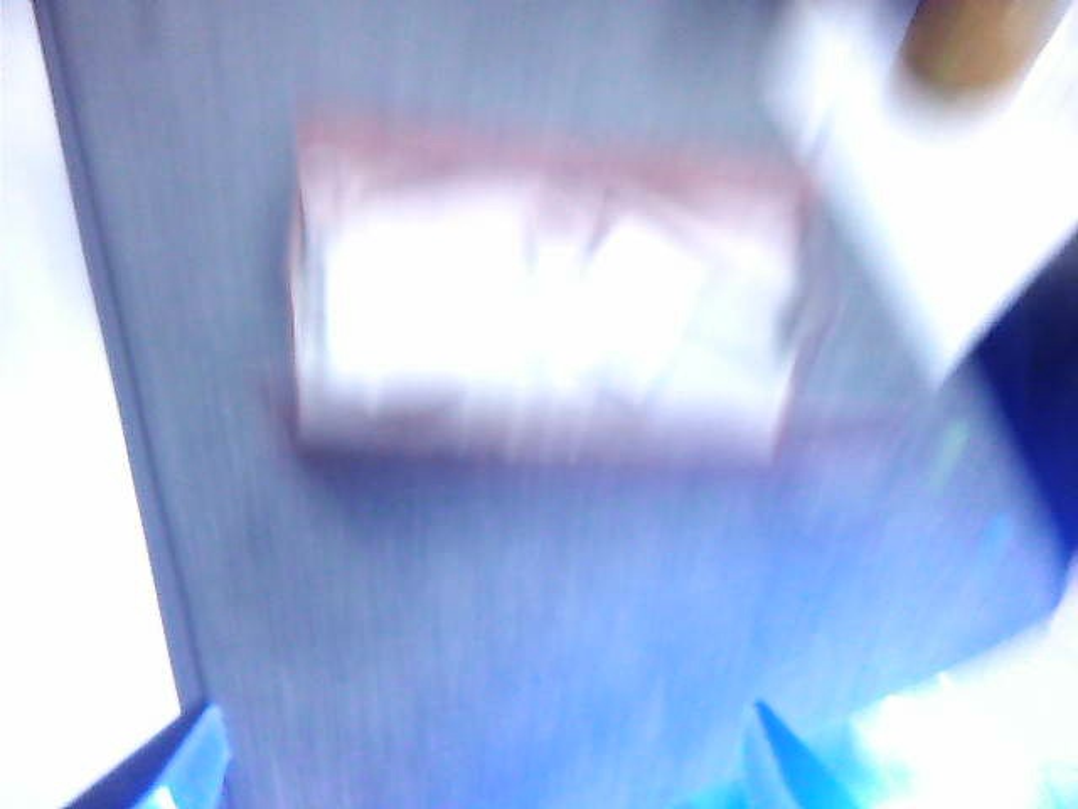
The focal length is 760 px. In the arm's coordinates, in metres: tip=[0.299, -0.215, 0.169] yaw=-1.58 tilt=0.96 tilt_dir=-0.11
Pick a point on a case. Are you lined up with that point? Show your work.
Case: at (539, 305)
Where the gripper would land, going straight down: (444, 741)
Gap right in the image ≈ 0.020 m
Gap up in the image ≈ 0.132 m
Image right, in the arm's axes = (cos(yaw), sin(yaw)) = (cos(-1.58), sin(-1.58)) = (-0.009, -1.000)
Image up, in the arm's axes = (-sin(yaw), cos(yaw)) = (1.000, -0.009)
Move = gap right · image right + gap up · image up = 0.020 · (-0.009, -1.000) + 0.132 · (1.000, -0.009) = (0.132, -0.021) m
Goal = tip + move = (0.299, -0.215) + (0.132, -0.021) = (0.431, -0.236) m
Length of the move = √(0.132² + (-0.021)²) = 0.134 m
Lined up (within 0.02 m)? 0.134 ≥ 0.02, so no
